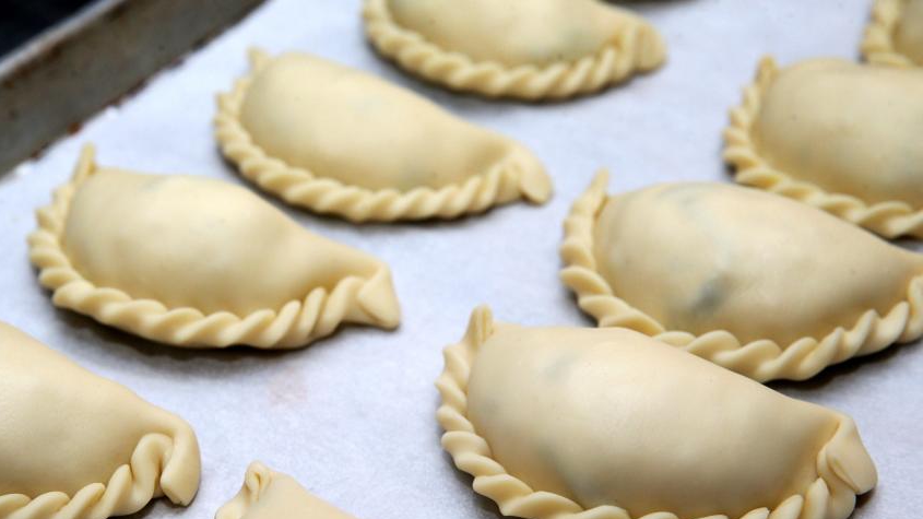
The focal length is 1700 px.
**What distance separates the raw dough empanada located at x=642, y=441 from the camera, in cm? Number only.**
46.5

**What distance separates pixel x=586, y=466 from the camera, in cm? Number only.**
46.9

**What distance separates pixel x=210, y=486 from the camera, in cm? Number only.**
49.3

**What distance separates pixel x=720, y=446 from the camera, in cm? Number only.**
46.6

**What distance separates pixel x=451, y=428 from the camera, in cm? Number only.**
49.5

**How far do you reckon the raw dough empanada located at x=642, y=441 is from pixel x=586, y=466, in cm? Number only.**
1.7

